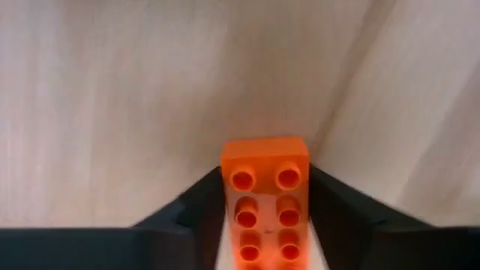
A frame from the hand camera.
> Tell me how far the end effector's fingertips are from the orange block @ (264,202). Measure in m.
0.018 m.
